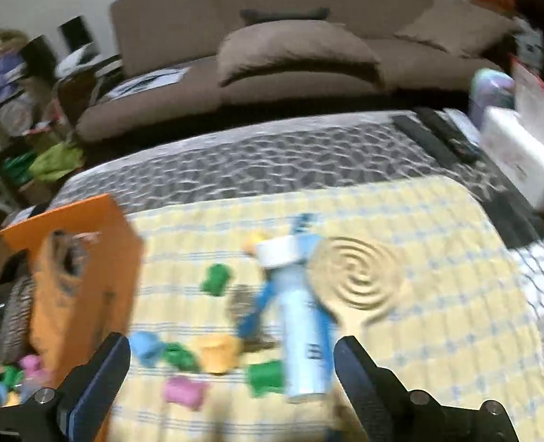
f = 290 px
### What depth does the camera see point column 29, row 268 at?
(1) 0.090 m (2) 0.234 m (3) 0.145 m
(2)

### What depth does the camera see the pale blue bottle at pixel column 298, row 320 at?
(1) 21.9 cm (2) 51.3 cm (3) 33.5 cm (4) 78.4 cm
(1)

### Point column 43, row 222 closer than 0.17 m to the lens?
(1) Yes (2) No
(2)

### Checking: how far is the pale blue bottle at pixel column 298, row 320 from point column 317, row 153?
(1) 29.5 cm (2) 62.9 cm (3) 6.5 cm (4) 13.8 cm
(1)

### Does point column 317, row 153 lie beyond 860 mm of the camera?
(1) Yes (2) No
(2)

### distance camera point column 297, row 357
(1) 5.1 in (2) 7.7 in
(2)

